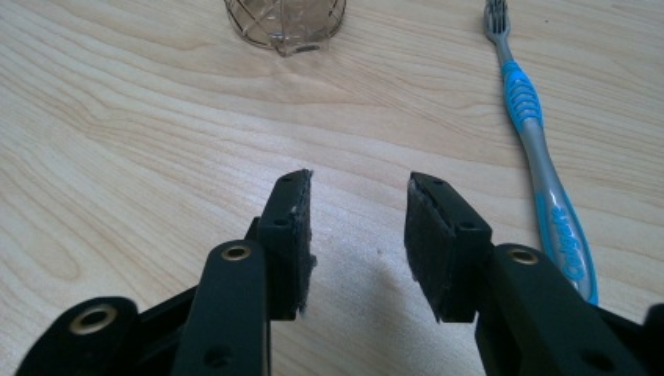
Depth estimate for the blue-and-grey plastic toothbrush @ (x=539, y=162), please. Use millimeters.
~139 millimeters.
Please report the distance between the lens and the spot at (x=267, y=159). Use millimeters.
~152 millimeters.
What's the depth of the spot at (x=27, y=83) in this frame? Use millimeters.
~179 millimeters.
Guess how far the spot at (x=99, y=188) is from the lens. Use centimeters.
~14.3 centimeters.
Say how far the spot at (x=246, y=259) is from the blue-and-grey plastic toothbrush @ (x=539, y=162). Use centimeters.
~12.7 centimeters.
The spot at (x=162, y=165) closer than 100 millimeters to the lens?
No.
